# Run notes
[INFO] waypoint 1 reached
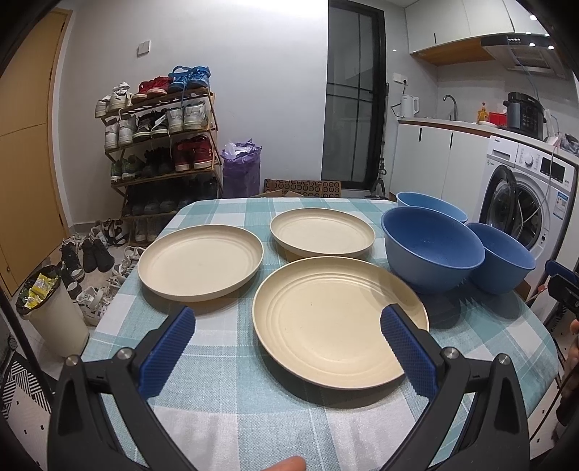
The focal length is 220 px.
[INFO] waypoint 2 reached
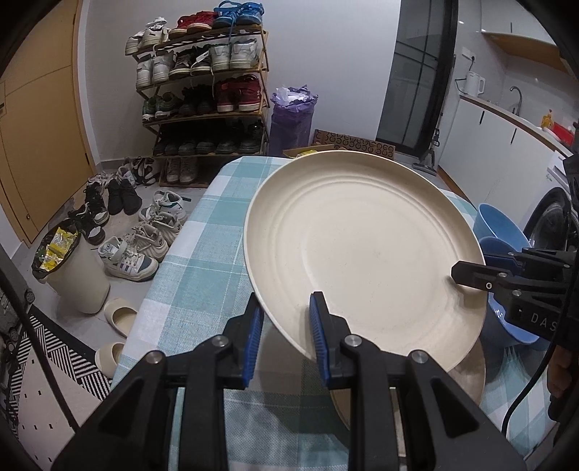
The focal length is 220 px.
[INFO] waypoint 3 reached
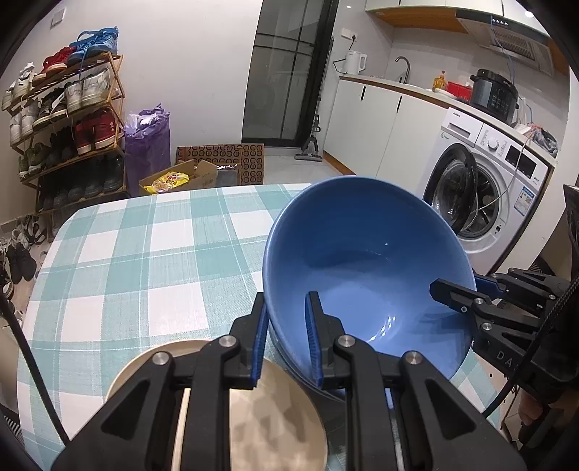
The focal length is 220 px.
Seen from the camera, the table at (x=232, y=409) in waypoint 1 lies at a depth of 0.144 m.
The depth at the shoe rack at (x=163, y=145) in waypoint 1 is 1.061 m.
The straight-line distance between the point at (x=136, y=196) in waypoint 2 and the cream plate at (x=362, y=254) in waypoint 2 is 1.295 m.
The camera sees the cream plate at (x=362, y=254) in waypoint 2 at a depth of 0.159 m.
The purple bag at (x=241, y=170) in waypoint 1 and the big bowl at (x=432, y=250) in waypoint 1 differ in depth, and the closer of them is the big bowl.
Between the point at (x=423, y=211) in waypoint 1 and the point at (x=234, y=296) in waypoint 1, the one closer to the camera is the point at (x=234, y=296) in waypoint 1.
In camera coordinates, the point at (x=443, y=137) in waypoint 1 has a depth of 1.244 m.
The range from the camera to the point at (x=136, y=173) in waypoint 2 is 1.143 m.
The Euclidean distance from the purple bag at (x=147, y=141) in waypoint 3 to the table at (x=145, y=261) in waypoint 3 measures 0.650 m.
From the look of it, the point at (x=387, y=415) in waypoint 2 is 0.040 m from the camera.
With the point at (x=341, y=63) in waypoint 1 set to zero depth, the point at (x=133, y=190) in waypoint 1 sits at -0.389 m.
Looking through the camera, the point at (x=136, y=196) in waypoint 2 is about 1.036 m away.
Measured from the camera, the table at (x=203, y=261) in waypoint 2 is 0.274 m away.
